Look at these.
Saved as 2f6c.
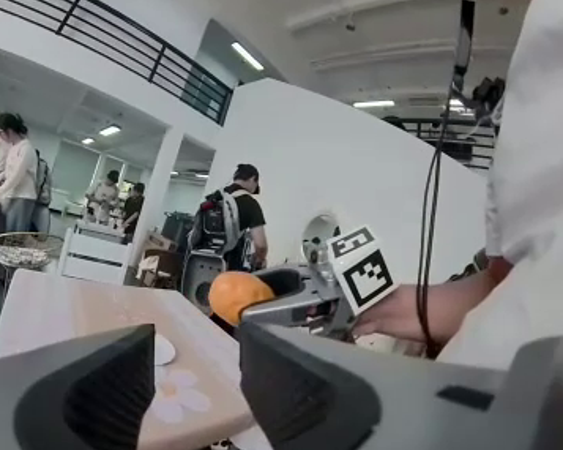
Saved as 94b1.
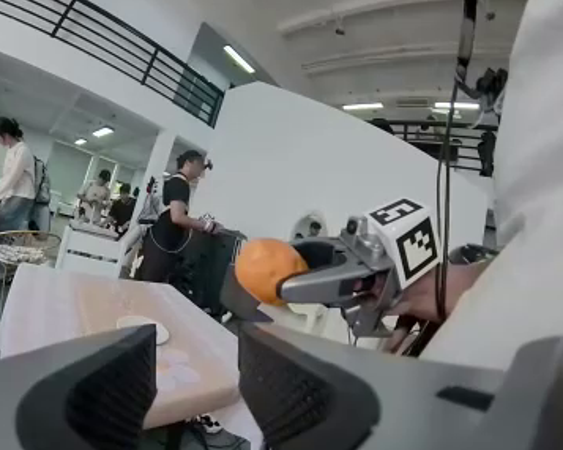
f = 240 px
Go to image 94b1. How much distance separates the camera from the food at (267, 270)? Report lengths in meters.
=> 0.24 meters
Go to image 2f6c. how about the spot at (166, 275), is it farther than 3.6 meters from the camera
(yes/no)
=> no
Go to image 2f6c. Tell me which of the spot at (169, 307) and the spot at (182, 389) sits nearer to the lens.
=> the spot at (182, 389)
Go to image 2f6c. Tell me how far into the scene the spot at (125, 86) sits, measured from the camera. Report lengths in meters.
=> 2.49 meters
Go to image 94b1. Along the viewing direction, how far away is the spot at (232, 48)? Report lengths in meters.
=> 4.72 meters
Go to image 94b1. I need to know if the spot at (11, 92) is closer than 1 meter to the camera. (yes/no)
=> no
